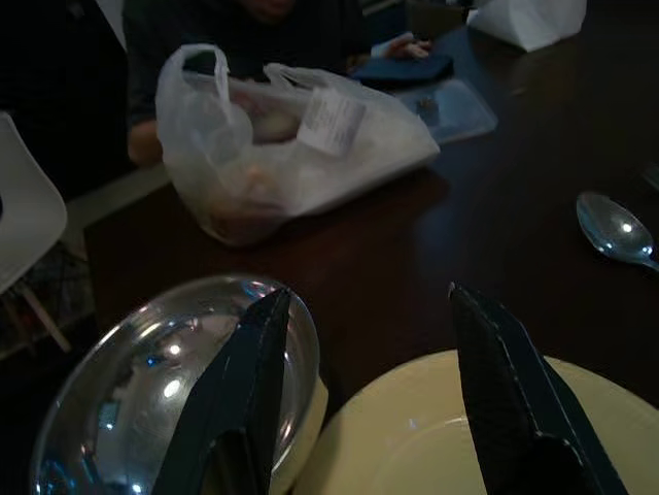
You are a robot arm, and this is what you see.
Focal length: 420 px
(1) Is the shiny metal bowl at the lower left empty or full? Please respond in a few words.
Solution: It is empty.
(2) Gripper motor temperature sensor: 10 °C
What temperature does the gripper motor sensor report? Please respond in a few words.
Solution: It reports 10 °C.
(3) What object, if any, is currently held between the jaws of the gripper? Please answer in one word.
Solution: Nothing
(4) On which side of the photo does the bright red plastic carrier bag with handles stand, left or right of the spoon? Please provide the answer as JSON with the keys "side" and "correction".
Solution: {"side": "left", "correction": "The plastic carrier bag is translucent white, not bright red."}
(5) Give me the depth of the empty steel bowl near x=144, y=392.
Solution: Looks like 262 mm.
